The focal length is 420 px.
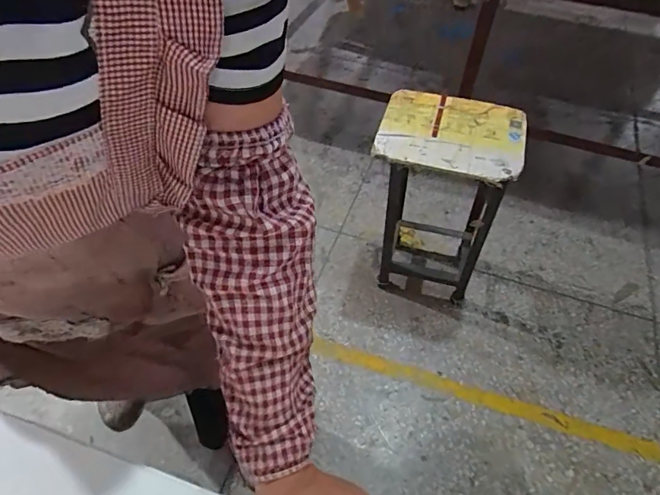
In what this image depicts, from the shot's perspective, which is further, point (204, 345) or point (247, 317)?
point (204, 345)

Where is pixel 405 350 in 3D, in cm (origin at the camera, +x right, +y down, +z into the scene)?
(21.9, 29.3, 119.8)

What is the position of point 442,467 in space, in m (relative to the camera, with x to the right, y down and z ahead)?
(0.280, 0.544, 1.033)

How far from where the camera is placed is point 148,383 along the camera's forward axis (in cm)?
71.3

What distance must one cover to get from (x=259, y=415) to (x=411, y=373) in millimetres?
905

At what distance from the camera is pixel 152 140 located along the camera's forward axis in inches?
9.71

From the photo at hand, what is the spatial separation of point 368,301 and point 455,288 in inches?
10.70

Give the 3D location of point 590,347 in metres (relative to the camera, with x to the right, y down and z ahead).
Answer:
(0.789, 0.302, 1.229)

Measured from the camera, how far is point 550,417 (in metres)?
1.082

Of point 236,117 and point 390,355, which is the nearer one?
point 236,117

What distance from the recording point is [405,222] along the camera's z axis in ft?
4.654

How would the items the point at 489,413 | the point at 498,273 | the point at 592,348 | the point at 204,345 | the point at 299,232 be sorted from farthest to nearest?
1. the point at 498,273
2. the point at 592,348
3. the point at 489,413
4. the point at 204,345
5. the point at 299,232

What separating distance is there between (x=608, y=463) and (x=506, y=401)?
27.2 cm

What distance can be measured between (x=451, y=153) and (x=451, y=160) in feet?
0.063

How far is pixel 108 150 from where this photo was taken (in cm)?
23.5

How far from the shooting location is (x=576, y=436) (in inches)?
41.35

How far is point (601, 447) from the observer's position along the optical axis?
3.395ft

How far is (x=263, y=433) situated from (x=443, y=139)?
0.752m

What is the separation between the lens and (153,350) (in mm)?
622

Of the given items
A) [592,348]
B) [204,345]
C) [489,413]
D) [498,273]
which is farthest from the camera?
[498,273]

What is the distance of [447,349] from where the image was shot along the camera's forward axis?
3.986 feet

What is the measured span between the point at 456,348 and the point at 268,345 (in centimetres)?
101.5
